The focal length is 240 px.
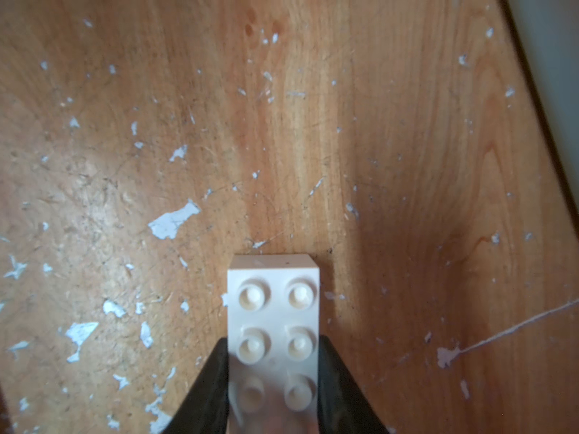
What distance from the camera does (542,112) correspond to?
0.431ft

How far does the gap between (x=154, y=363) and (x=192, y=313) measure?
0.025m

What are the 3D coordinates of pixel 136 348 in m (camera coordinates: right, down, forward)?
(-0.064, 0.051, 0.099)

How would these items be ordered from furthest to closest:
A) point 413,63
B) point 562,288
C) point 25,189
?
point 562,288, point 413,63, point 25,189

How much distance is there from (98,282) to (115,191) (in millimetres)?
35

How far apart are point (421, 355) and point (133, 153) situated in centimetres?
15.9

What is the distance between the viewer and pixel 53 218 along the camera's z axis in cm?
8.9

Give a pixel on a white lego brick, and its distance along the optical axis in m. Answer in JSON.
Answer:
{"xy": [274, 301], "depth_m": 0.085}

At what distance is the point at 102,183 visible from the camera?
0.092m

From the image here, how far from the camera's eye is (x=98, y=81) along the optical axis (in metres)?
0.089

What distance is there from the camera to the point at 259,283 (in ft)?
0.273

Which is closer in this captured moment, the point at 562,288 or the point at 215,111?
the point at 215,111

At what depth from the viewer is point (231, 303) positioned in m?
0.083

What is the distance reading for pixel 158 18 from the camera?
0.301 ft

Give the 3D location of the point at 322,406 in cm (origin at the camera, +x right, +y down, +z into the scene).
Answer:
(1.0, 5.7, 8.0)

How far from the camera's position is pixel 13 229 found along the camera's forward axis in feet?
0.283

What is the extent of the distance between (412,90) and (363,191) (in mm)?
49

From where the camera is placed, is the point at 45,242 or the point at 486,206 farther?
the point at 486,206
